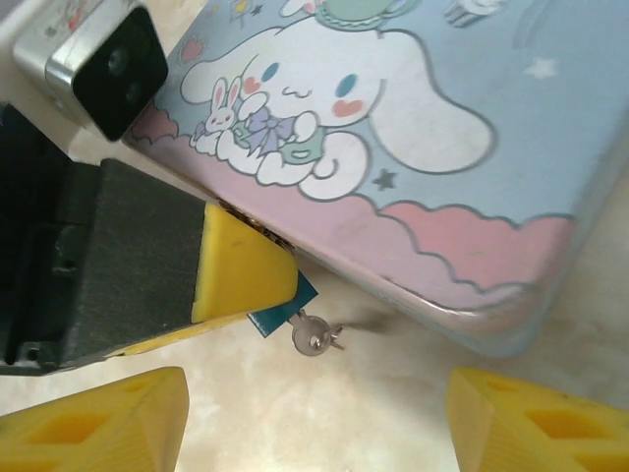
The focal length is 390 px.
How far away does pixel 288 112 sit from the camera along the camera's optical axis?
0.390 feet

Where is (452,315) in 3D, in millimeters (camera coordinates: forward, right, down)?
(77, 28, 15)

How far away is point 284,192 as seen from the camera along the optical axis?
107mm

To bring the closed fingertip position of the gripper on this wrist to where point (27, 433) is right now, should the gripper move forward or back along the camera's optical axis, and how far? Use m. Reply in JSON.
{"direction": "back", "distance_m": 0.029}

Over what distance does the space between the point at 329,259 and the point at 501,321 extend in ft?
0.133

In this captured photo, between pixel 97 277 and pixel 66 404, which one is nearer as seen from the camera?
pixel 66 404

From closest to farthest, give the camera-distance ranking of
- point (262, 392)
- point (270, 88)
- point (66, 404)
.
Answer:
point (66, 404)
point (270, 88)
point (262, 392)

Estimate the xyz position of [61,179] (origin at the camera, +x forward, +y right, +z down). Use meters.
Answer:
(0.119, -0.078, -0.019)

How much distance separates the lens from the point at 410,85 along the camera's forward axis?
100 mm

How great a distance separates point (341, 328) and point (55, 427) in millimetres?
122

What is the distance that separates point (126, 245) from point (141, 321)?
0.84 inches

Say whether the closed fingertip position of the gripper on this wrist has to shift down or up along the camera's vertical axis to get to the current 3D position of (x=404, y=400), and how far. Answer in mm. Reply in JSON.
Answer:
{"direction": "down", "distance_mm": 29}

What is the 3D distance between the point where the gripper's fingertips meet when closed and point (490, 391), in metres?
0.039

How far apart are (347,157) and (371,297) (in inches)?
3.59

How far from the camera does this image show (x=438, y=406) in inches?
5.88

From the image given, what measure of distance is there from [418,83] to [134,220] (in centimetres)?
8.6

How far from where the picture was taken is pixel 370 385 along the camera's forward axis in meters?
0.164

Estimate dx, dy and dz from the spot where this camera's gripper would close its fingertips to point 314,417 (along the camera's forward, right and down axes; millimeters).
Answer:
(76, -1, 43)

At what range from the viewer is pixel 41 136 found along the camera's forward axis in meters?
0.109

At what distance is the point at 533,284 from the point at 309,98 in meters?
0.080

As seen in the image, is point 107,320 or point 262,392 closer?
point 107,320

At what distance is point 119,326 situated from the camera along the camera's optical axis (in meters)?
0.102

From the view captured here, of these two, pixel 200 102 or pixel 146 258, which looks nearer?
pixel 146 258

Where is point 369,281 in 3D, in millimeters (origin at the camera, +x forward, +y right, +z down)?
(90, 13, 10)

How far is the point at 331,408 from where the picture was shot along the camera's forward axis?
0.167 m

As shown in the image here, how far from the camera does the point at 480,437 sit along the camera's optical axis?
0.248ft

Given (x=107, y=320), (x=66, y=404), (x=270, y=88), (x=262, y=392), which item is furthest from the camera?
(x=262, y=392)
